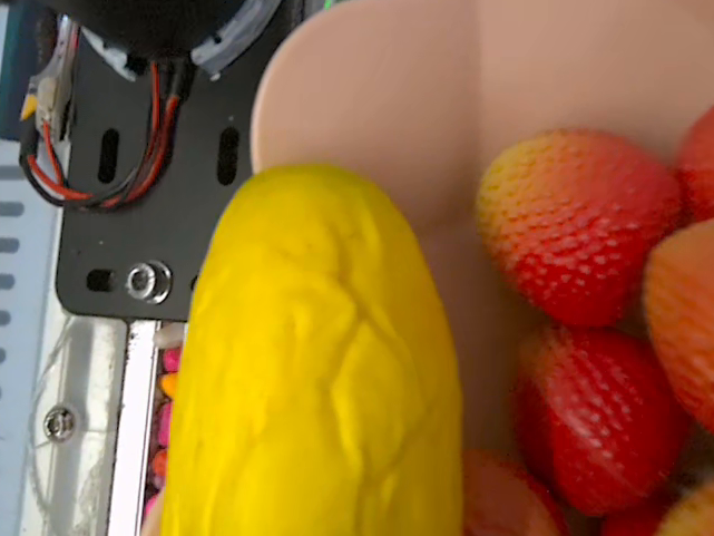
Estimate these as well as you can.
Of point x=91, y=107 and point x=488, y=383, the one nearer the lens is point x=488, y=383.
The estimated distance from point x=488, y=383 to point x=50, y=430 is 0.140m.
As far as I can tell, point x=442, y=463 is 0.118m from the camera.
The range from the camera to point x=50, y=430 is 0.232m.
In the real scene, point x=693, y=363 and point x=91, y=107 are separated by 0.189m, point to point.
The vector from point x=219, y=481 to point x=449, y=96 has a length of 0.089m.
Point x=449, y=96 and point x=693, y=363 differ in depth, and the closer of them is point x=693, y=363.
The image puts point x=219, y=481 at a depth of 0.108m.
